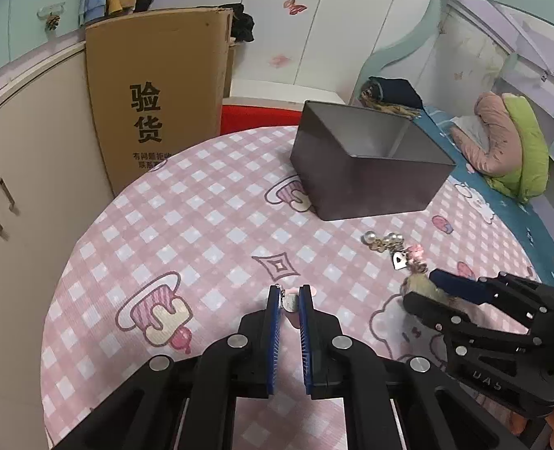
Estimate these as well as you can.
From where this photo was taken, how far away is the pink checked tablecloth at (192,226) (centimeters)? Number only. 18.9
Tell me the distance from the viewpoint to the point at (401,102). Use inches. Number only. 46.7
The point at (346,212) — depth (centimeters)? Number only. 21.5
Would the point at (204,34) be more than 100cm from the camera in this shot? No.
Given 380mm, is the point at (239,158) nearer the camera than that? Yes.
